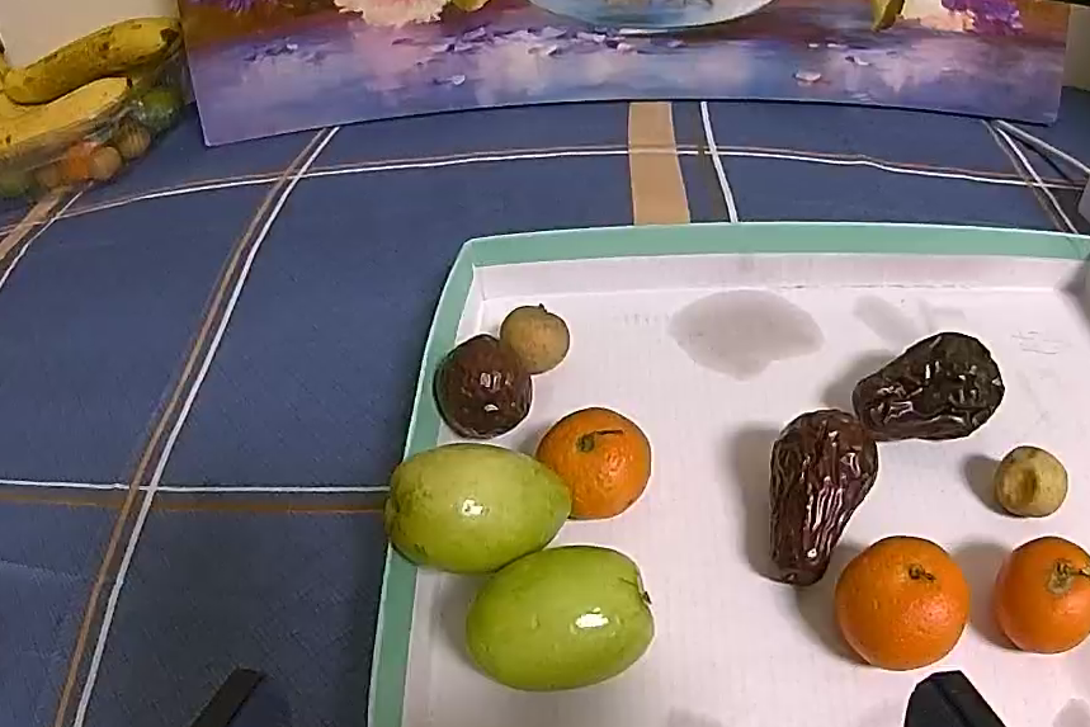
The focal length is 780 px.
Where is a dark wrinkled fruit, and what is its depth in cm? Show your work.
Location: (825, 456)
Edge pixels: (824, 410), (824, 571)
Size in the image = 571 − 410 = 161 px
True size ≈ 5.0 cm
Depth = focal length × true size ÷ size in the image = 780 × 5.0 ÷ 161 = 24.2 cm
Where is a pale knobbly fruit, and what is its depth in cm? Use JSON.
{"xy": [1029, 485], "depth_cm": 22.9}
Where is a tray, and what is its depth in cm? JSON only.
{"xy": [748, 726], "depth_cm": 20.7}
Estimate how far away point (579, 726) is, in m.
0.211
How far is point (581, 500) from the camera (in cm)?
23.7
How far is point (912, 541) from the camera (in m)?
0.207
